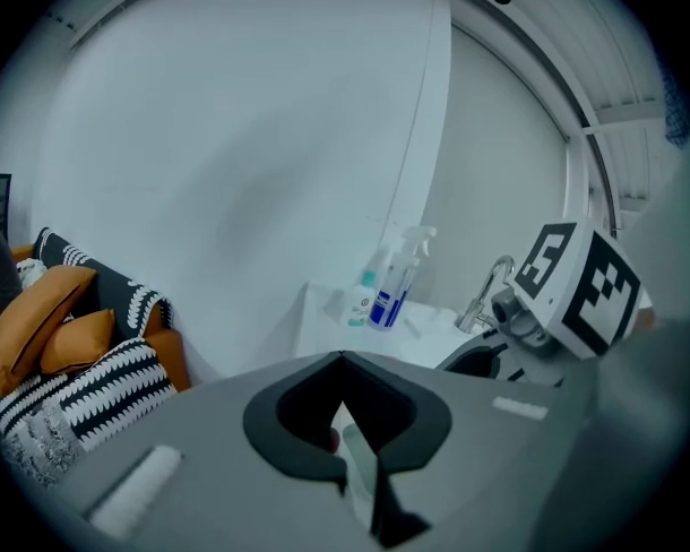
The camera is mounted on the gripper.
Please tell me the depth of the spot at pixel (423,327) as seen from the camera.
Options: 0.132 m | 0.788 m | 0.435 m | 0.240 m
0.435 m
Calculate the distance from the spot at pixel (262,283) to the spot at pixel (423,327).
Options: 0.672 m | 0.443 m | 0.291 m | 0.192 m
0.443 m
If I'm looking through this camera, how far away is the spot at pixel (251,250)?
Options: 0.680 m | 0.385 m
0.385 m
